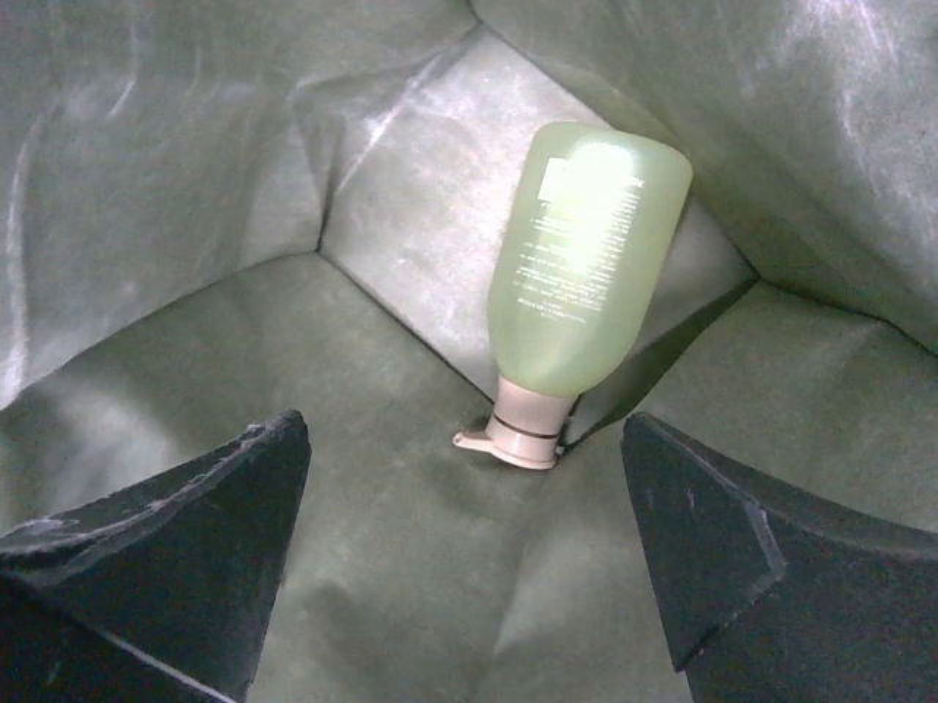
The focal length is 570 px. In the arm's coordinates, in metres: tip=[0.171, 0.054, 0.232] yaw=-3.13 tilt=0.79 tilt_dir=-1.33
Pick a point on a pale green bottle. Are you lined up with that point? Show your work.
Pale green bottle: pixel (601, 196)
Going straight down, the gripper lands at: (546, 345)
Gap right in the picture ≈ 0.032 m
Gap up in the picture ≈ 0.081 m
Picture right, in the arm's axes = (cos(yaw), sin(yaw)) = (cos(-3.13), sin(-3.13)) = (-1.000, -0.012)
Picture up, in the arm's axes = (-sin(yaw), cos(yaw)) = (0.012, -1.000)
Move = gap right · picture right + gap up · picture up = 0.032 · (-1.000, -0.012) + 0.081 · (0.012, -1.000) = (-0.031, -0.081) m
New position = tip + move = (0.171, 0.054) + (-0.031, -0.081) = (0.140, -0.027) m
Length of the move = √((-0.031)² + (-0.081)²) = 0.087 m
Lined up (within 0.02 m)? 0.087 ≥ 0.02, so no
